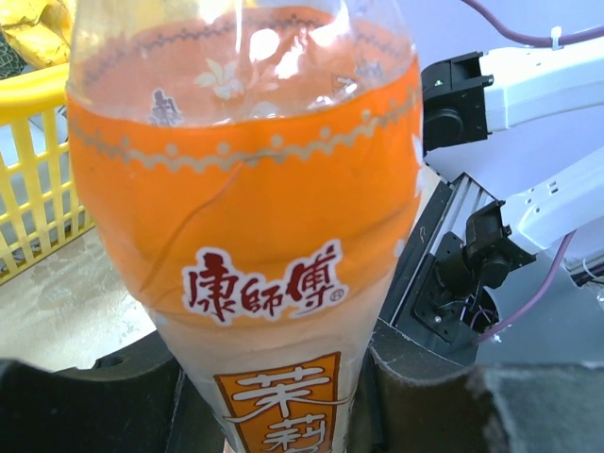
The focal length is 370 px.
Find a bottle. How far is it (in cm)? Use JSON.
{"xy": [246, 132], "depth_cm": 4.4}
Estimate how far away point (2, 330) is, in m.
0.311
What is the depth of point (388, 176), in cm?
5.4
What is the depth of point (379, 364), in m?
0.074
